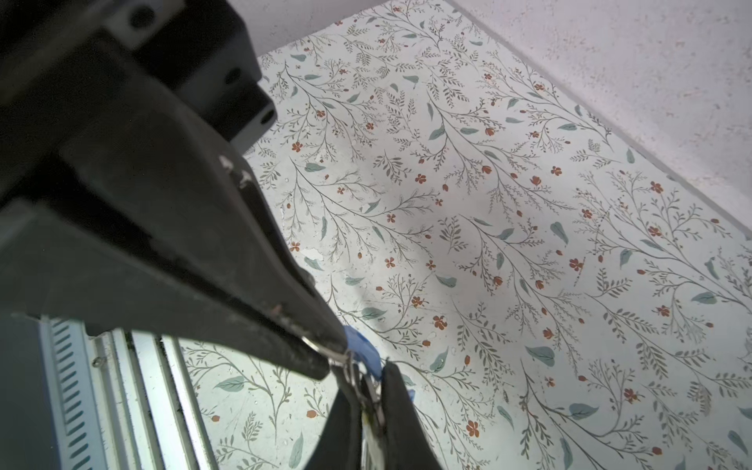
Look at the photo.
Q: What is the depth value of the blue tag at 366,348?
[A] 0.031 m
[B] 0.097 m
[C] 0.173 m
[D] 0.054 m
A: B
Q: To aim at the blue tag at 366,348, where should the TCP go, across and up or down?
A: left: 0.001 m, up: 0.007 m
